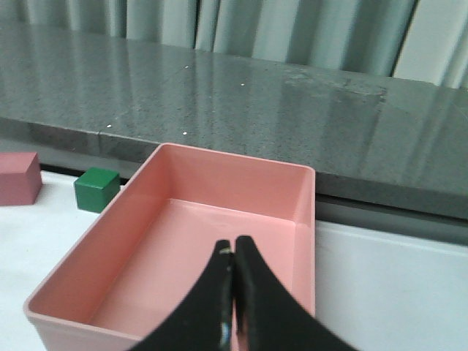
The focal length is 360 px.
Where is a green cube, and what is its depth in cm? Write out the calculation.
Pixel: (98, 186)
Endpoints: (92, 211), (100, 168)
Apparent size = √((100 − 92)² + (211 − 168)²) = 44 px
Real size ≈ 6.9 cm
Distance from the camera = focal length × real size ÷ apparent size = 360 × 6.9 ÷ 44 = 56.5 cm
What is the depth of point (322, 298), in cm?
45.6
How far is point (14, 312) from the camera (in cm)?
40.8
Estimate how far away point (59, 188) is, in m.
0.611
